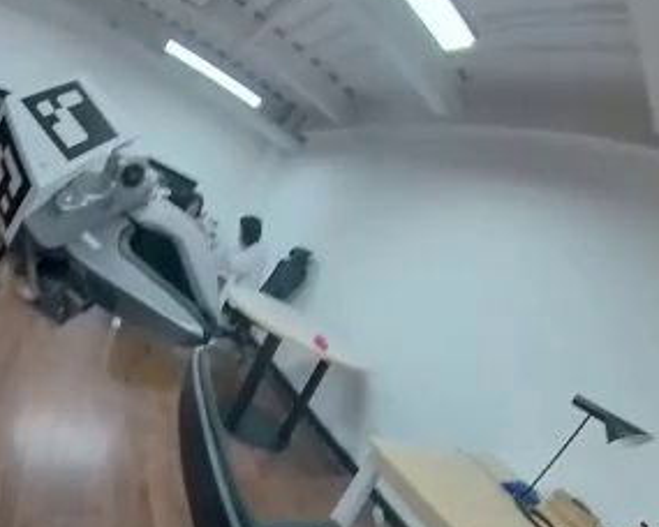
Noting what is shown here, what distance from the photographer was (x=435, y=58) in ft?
9.15

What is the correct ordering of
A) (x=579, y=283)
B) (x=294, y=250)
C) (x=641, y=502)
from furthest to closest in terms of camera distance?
(x=294, y=250) → (x=579, y=283) → (x=641, y=502)

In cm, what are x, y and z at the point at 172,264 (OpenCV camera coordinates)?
(-11.2, -0.3, 24.8)

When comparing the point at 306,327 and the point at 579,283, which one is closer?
the point at 579,283

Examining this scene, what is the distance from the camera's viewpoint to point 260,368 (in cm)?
215.1

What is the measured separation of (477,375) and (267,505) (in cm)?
137.1

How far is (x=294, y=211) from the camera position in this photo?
4.49m

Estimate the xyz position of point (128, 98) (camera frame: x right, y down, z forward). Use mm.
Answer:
(-2650, -2327, 4527)

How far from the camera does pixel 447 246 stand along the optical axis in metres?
2.43

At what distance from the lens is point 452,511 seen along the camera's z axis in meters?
0.70

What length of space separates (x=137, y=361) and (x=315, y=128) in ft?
12.88

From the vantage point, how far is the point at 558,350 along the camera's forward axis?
1.54 m

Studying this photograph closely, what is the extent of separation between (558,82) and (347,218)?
2.11 meters

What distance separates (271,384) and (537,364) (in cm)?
228.8

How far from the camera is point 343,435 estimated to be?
233.4cm

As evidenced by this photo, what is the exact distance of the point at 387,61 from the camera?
131.14 inches

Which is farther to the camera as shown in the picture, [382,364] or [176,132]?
[176,132]

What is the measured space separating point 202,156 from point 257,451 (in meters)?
4.49

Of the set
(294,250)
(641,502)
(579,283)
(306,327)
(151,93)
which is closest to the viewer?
(641,502)

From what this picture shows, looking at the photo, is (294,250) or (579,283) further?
(294,250)

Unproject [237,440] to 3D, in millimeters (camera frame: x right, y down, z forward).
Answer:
(-587, 1027, 1891)

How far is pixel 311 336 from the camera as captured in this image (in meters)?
1.99

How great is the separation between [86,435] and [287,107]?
5.42 m
